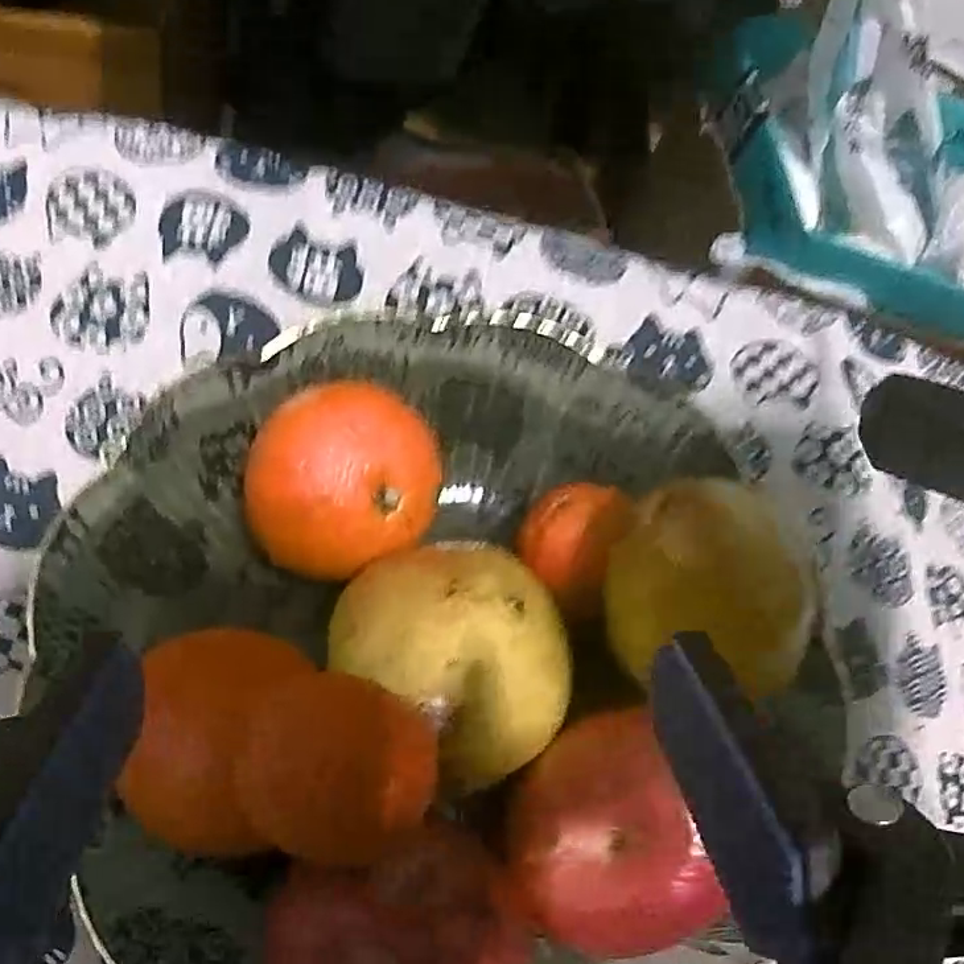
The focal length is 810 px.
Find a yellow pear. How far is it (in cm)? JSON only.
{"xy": [448, 655], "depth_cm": 19.6}
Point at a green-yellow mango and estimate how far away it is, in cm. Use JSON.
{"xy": [709, 583], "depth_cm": 19.7}
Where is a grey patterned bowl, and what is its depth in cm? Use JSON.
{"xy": [135, 563], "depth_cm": 26.4}
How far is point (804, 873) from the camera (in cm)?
6.6
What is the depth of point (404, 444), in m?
0.242
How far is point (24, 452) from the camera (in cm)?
27.6
